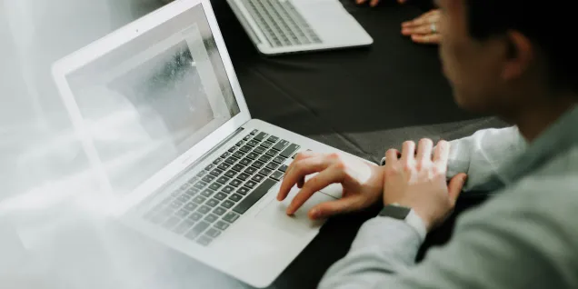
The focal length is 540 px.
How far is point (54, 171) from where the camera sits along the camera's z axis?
822mm

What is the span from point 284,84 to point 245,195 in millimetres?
321

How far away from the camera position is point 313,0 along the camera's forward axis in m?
1.22

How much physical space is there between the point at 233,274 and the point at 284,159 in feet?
0.73

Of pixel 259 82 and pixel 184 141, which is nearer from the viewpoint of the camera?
pixel 184 141

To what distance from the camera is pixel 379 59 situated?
3.49 ft

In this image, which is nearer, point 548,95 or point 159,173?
point 548,95

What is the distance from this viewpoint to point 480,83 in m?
0.55

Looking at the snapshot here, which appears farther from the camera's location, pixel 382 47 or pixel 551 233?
pixel 382 47

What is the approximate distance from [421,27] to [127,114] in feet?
2.18

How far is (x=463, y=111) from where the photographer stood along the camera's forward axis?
0.93 metres

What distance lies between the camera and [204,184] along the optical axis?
0.75 metres

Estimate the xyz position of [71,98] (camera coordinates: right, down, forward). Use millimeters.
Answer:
(-265, -56, 661)

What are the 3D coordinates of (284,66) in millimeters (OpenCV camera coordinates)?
(-8, -148, 1034)

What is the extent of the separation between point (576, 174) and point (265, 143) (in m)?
0.49

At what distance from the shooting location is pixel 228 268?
64 centimetres

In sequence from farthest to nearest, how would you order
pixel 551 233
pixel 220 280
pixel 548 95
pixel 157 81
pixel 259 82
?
pixel 259 82
pixel 157 81
pixel 220 280
pixel 548 95
pixel 551 233

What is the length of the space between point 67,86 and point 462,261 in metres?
0.49

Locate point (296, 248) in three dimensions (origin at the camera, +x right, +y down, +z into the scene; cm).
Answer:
(1, 13, 66)

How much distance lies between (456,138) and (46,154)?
641 mm

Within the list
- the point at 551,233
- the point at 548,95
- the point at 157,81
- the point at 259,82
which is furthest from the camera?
the point at 259,82

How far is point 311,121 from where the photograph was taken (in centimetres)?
91

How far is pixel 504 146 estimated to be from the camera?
78 centimetres
